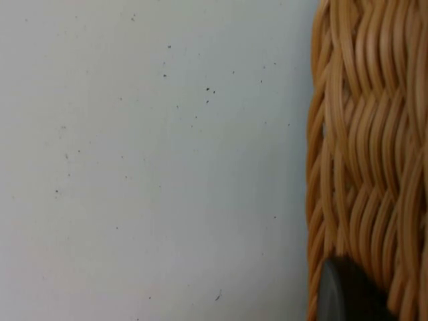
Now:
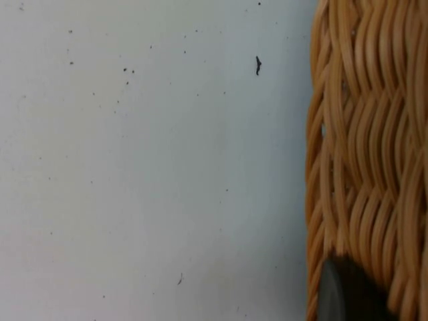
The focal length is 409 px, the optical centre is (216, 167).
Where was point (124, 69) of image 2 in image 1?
[208, 88]
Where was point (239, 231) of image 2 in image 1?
[280, 259]
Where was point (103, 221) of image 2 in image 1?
[163, 226]
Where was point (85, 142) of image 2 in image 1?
[162, 149]
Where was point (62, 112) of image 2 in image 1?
[149, 118]
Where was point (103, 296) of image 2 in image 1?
[150, 298]
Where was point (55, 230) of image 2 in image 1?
[121, 226]
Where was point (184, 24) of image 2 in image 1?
[268, 55]
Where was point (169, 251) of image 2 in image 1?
[214, 266]
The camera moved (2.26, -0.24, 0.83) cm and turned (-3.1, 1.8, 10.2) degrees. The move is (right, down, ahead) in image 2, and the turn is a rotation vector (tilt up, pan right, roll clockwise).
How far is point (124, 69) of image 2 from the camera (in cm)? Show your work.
Same point in image 1: (208, 88)
Lens distortion: small
Without the rotation = (208, 88) rotated by (3.1, -1.8, -10.2) degrees = (179, 69)
Shift in x = 179 - 124 = 55 px
Pixels from centre = 179 - 216 = -37 px
Depth = (focal length * move right - pixels from centre * move ahead) / shift = (409 * 2.26 - (-37) * 0.83) / 55 = (924.34 - (-30.71)) / 55 = 955.05 / 55 = 17.4 cm
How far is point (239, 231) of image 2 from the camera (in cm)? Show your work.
Same point in image 1: (280, 259)
Lens distortion: small
Without the rotation = (280, 259) rotated by (3.1, -1.8, -10.2) degrees = (279, 224)
Shift in x = 279 - 239 = 40 px
Pixels from centre = 279 - 216 = 63 px
Depth = (focal length * move right - pixels from centre * move ahead) / shift = (409 * 2.26 - 63 * 0.83) / 40 = (924.34 - 52.29) / 40 = 872.05 / 40 = 21.8 cm
